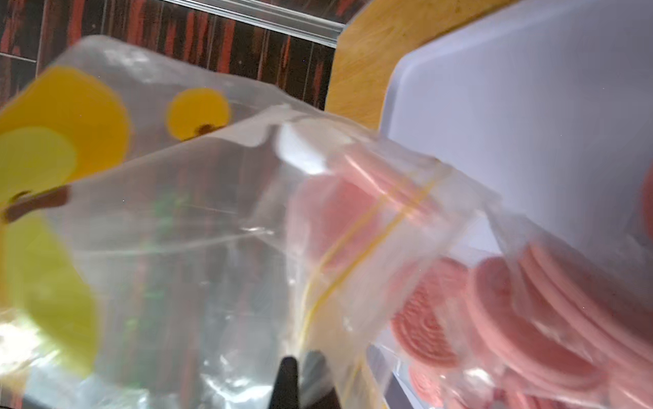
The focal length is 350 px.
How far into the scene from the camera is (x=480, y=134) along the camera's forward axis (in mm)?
238

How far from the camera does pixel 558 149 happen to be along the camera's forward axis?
18.1cm

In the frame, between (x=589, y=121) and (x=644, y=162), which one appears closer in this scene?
(x=644, y=162)

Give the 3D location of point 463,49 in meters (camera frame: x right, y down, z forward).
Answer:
(0.104, -0.112, 0.269)

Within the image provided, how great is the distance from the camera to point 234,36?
2.430 feet

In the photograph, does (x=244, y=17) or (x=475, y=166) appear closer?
(x=475, y=166)

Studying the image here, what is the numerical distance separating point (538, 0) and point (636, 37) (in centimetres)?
6.5

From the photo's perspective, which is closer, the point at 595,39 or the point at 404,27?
the point at 595,39

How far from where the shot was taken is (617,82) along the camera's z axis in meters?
0.157

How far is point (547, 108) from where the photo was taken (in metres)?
0.190

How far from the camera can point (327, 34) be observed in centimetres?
76.5

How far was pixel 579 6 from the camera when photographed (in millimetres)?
179

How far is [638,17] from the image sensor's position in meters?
0.152

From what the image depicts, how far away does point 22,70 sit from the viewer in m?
0.651

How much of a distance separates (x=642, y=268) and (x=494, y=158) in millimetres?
95

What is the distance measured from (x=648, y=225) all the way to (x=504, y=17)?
150 mm

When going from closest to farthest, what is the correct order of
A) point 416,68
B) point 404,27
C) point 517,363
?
1. point 517,363
2. point 416,68
3. point 404,27

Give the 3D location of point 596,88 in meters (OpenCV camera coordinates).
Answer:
(0.122, -0.050, 0.166)

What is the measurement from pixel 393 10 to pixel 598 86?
32.5 cm

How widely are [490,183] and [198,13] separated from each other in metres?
0.733

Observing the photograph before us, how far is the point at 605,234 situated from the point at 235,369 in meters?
0.156

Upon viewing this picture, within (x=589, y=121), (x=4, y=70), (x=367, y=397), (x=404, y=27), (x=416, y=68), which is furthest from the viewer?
(x=4, y=70)

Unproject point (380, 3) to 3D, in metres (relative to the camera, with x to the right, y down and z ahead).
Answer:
(0.075, -0.268, 0.483)
